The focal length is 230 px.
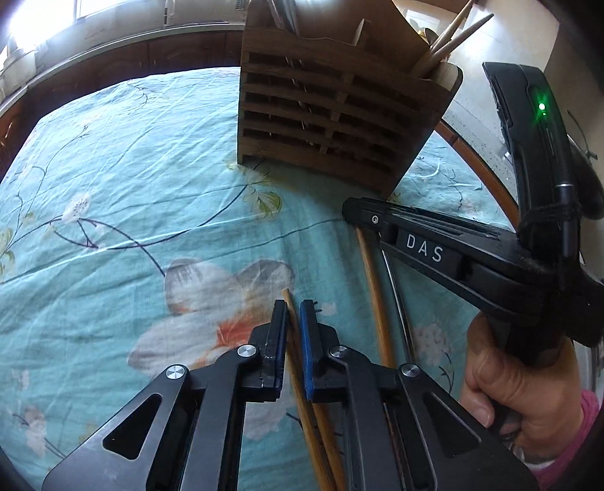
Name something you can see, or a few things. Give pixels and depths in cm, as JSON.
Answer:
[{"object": "counter", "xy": [113, 158], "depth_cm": 16.4}, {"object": "wooden utensil holder", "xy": [332, 113], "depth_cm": 14.2}, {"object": "teal floral cloth", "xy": [124, 212], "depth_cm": 13.9}]

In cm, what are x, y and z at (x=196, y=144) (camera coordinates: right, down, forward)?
(-8.8, -9.8, 19.2)

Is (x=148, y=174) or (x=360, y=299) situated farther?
(x=148, y=174)

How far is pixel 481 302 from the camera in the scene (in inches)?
2.37

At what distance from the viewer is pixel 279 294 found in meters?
0.133

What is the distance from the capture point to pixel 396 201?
203 mm

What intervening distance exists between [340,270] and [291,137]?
10.8 centimetres

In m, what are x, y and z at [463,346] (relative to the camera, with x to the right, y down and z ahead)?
(0.136, 0.077, 0.134)

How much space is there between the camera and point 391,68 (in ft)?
0.343

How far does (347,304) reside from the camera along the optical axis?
138 mm

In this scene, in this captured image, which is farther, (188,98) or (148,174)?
(188,98)

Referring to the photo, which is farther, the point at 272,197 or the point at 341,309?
the point at 272,197

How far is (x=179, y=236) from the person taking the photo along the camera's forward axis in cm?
13.8

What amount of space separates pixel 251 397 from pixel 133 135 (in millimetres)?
261

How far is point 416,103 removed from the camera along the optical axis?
0.400 ft

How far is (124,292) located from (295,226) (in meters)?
0.120

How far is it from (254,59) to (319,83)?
0.046 metres

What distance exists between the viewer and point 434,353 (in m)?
0.128
